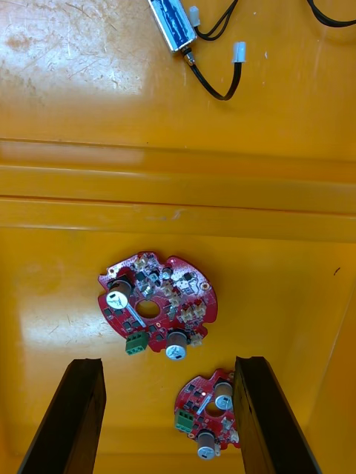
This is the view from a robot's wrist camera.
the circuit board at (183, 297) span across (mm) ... 91
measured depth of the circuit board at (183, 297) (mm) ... 216
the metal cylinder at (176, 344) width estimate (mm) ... 15
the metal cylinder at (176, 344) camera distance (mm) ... 220
